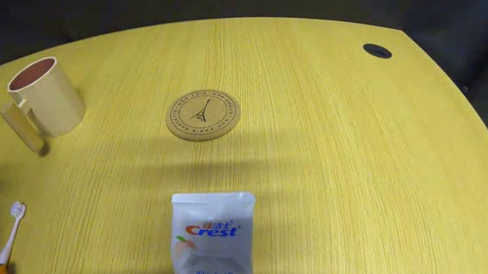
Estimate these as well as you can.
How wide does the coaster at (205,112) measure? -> ~94 millimeters.
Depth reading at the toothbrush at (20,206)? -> ~283 millimeters.
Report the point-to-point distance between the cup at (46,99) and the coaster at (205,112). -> ~215 millimeters.
